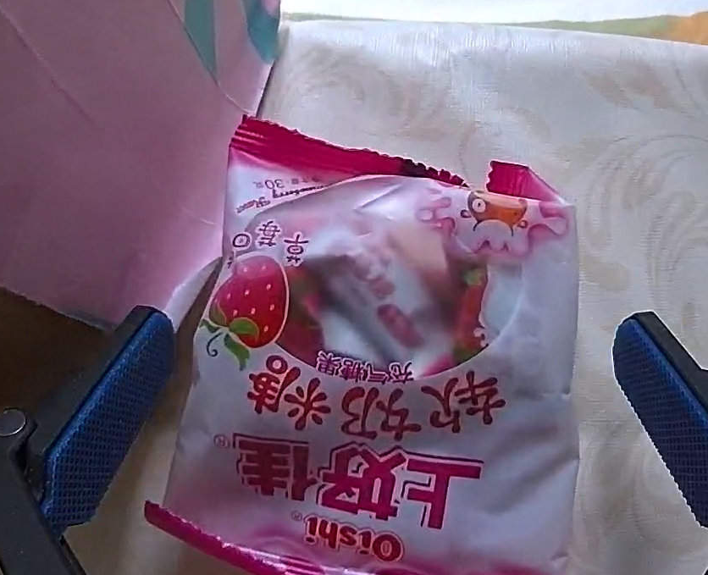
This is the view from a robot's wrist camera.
### Determine whether the spot at (409, 46) is located at a distance greater than 9.5 inches from the camera. Return JSON.
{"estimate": false}

### Which is nearer to us in this shot, the spot at (205, 169) or the spot at (303, 227)? Return JSON.
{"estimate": "spot at (303, 227)"}

### Work out how far the spot at (535, 235) is from the spot at (205, 169). [inches] Return JSON.
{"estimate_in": 3.7}

### The spot at (370, 267) — depth? [inches] Return JSON.
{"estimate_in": 4.3}

